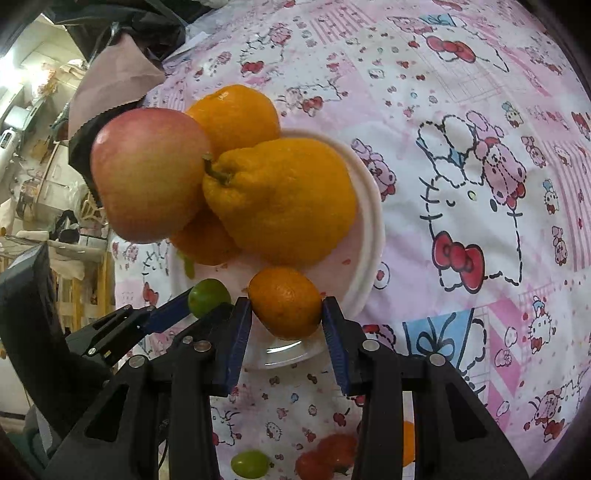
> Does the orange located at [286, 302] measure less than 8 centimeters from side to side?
yes
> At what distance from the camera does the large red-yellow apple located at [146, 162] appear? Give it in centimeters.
It's roughly 8 centimeters from the lens.
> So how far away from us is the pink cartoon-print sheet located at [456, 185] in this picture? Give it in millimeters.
That's 125 millimeters.
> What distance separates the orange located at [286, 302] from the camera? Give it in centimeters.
It's about 12 centimeters away.
